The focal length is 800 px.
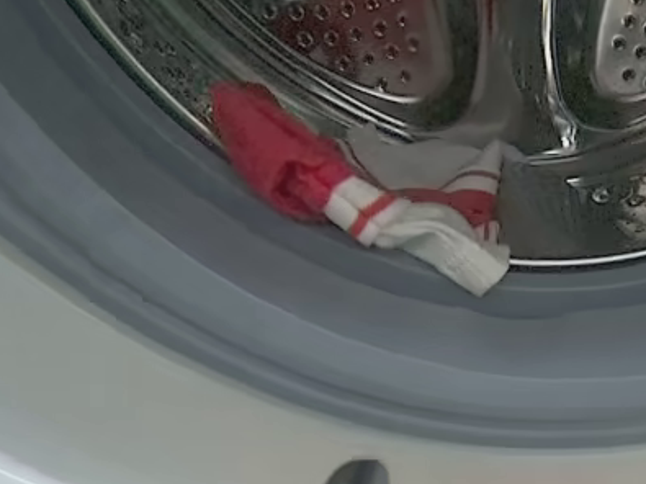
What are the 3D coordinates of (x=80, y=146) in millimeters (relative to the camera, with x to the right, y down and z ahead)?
(-51, -19, 203)

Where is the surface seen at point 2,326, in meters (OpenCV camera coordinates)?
(-0.076, 0.022, 0.221)

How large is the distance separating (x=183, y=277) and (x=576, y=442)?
0.370 feet

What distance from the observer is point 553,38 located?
518 millimetres

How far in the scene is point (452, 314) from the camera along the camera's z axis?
235 millimetres

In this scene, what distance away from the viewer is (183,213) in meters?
0.22

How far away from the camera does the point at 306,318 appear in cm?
21.3

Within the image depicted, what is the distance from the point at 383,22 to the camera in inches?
21.57

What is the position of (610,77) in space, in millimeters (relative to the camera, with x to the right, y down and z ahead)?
(184, -109, 520)

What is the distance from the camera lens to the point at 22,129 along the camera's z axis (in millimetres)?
192

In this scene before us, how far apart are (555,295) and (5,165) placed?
0.484 feet

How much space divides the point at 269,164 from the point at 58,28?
5.9cm

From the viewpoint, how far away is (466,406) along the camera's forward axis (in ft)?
0.70

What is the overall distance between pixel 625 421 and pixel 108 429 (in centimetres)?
14.3

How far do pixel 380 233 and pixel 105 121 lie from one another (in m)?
0.08

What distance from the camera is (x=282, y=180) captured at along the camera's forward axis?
253 mm

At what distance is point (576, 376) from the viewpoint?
207mm
